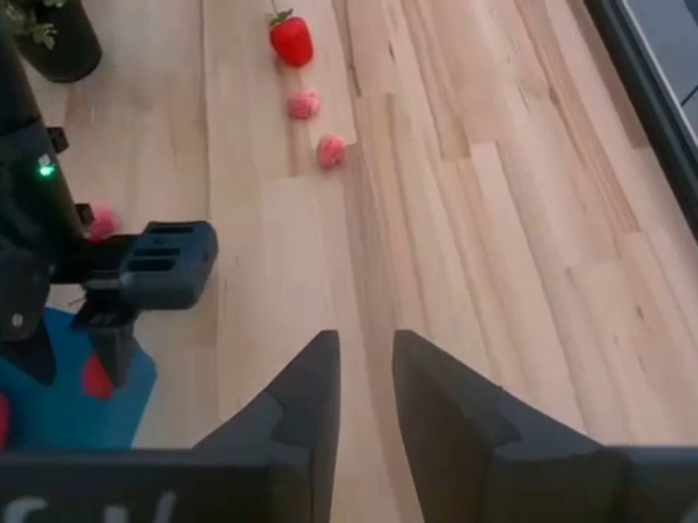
The distance between the camera and point (628, 151) comes out to 17 inches.
Point (457, 285) appears at a camera distance of 15 inches.
The estimated distance from point (573, 96) to point (98, 84) is 18 inches.
